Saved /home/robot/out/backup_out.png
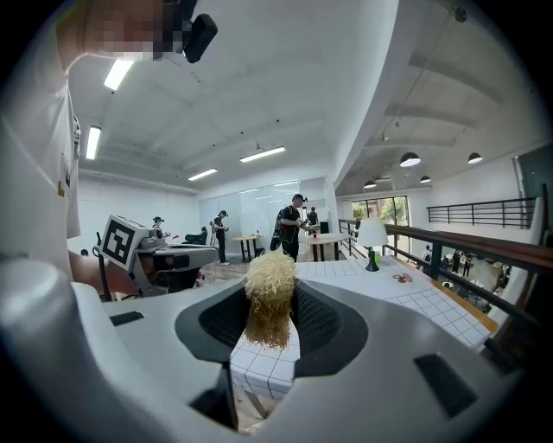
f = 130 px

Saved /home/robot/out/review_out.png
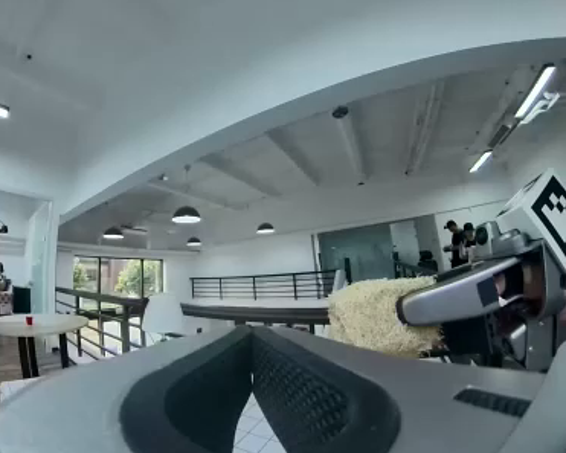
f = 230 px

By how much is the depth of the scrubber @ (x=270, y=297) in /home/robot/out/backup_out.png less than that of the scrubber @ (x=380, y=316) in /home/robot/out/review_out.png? 0.08 m.
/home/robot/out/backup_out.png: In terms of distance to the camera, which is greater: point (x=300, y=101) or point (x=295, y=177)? Point (x=295, y=177).
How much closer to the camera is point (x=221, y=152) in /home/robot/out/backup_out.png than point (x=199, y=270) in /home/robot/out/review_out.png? 3.33 m.
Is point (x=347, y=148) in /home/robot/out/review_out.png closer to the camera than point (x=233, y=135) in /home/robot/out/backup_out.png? No.
